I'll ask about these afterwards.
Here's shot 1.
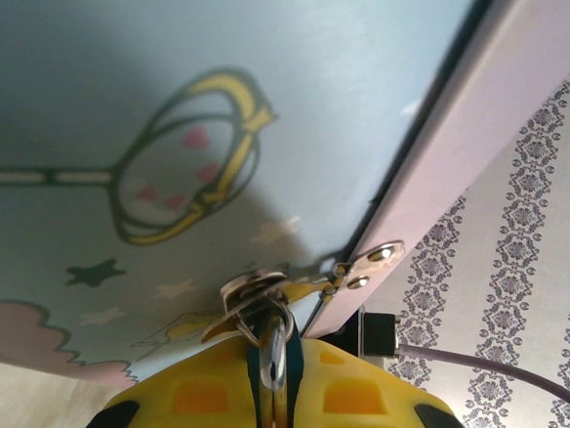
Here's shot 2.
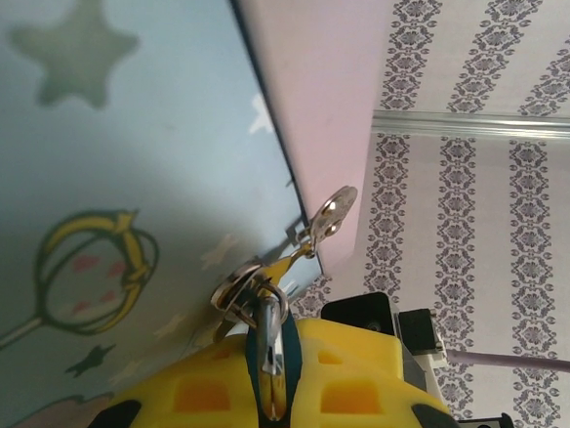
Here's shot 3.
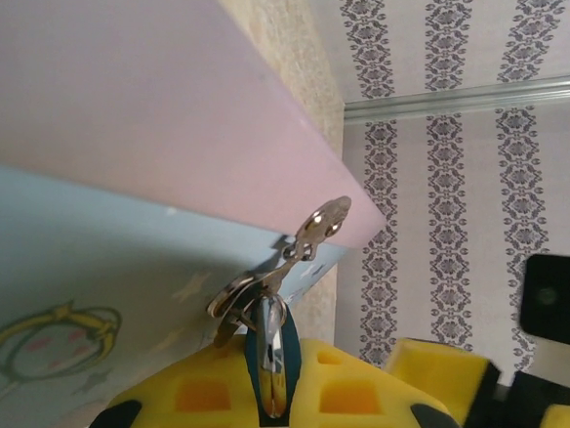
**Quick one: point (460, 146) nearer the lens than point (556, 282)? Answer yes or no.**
no

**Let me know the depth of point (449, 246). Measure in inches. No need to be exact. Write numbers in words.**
thirty inches

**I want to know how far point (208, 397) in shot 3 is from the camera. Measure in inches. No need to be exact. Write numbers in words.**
three inches

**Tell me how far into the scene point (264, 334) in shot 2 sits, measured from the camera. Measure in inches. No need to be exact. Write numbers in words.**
three inches

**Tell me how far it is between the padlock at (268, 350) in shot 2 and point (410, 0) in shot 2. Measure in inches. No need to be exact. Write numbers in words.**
twenty-six inches

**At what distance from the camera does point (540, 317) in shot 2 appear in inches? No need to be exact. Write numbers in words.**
twenty-seven inches

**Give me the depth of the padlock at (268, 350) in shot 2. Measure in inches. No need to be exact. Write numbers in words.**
three inches

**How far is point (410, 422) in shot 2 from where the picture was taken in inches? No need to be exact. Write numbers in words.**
two inches

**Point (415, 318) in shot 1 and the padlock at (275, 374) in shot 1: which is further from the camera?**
point (415, 318) in shot 1

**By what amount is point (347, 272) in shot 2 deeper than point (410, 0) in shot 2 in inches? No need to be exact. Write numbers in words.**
seven inches

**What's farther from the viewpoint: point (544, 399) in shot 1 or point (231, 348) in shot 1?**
point (544, 399) in shot 1

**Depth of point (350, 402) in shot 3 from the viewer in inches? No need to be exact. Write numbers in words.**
three inches

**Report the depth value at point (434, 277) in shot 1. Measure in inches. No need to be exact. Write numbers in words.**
twenty-six inches

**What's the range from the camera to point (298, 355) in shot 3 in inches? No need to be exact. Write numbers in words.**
three inches

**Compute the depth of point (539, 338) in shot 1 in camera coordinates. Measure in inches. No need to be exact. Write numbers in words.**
twenty-five inches

